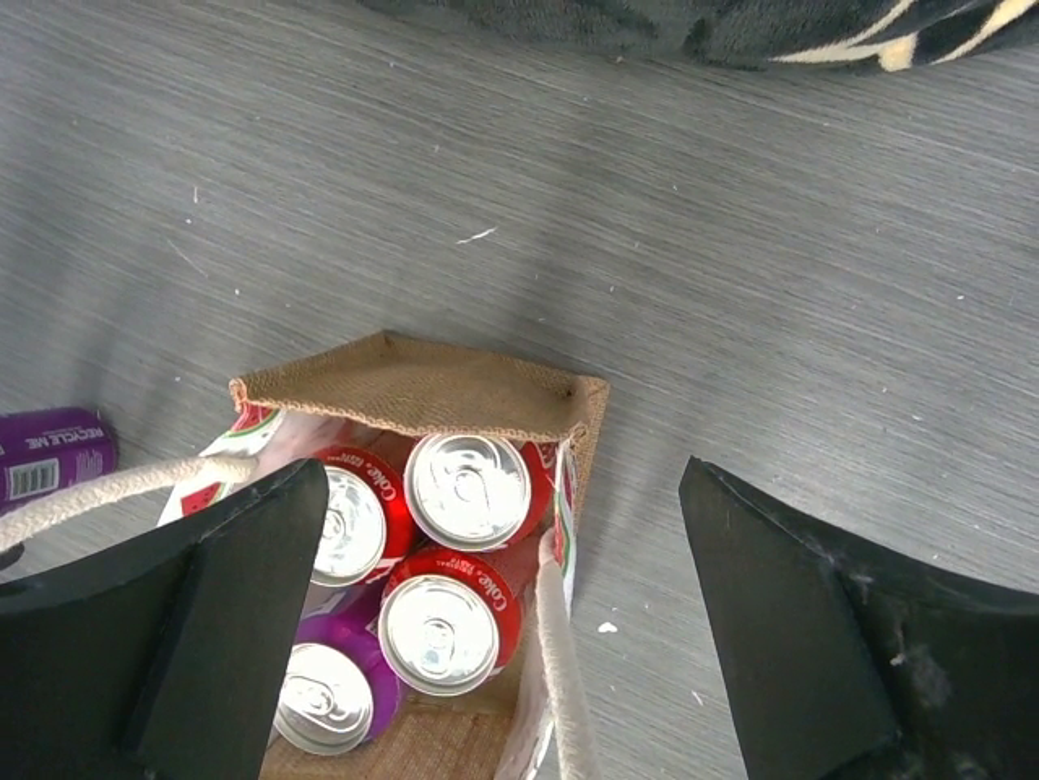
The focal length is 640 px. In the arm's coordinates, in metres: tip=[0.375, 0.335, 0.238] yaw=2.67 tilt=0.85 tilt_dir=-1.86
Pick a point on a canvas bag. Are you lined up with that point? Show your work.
Canvas bag: pixel (395, 382)
Spot straight below the gripper: (544, 441)
Error right in the image ≈ -0.070 m
Error up in the image ≈ 0.019 m
Image right, in the arm's axes = (cos(yaw), sin(yaw)) = (cos(2.67), sin(2.67)) = (-0.891, 0.454)
Image up, in the arm's axes = (-sin(yaw), cos(yaw)) = (-0.454, -0.891)
Move = error right × image right + error up × image up = -0.070 × (-0.891, 0.454) + 0.019 × (-0.454, -0.891) = (0.054, -0.049) m
Goal = tip + move = (0.375, 0.335) + (0.054, -0.049) = (0.429, 0.286) m
Distance to move = √(0.054² + (-0.049)²) = 0.073 m
Lined up (within 0.02 m)? 0.073 ≥ 0.02, so no
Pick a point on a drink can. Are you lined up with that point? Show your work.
Drink can: pixel (452, 616)
Spot straight below the gripper: (544, 441)
Error right in the image ≈ -0.046 m
Error up in the image ≈ -0.080 m
Image right, in the arm's axes = (cos(yaw), sin(yaw)) = (cos(2.67), sin(2.67)) = (-0.891, 0.454)
Image up, in the arm's axes = (-sin(yaw), cos(yaw)) = (-0.454, -0.891)
Move = error right × image right + error up × image up = -0.046 × (-0.891, 0.454) + (-0.080) × (-0.454, -0.891) = (0.077, 0.050) m
Goal = tip + move = (0.375, 0.335) + (0.077, 0.050) = (0.452, 0.385) m
Distance to move = √(0.077² + 0.050²) = 0.092 m
Lined up (within 0.02 m)? 0.092 ≥ 0.02, so no
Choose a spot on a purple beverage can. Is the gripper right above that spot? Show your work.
Purple beverage can: pixel (52, 447)
Spot straight below the gripper: (544, 441)
Error right in the image ≈ -0.316 m
Error up in the image ≈ -0.022 m
Image right, in the arm's axes = (cos(yaw), sin(yaw)) = (cos(2.67), sin(2.67)) = (-0.891, 0.454)
Image up, in the arm's axes = (-sin(yaw), cos(yaw)) = (-0.454, -0.891)
Move = error right × image right + error up × image up = -0.316 × (-0.891, 0.454) + (-0.022) × (-0.454, -0.891) = (0.292, -0.124) m
Goal = tip + move = (0.375, 0.335) + (0.292, -0.124) = (0.667, 0.211) m
Distance to move = √(0.292² + (-0.124)²) = 0.317 m
Lined up (within 0.02 m)? 0.317 ≥ 0.02, so no
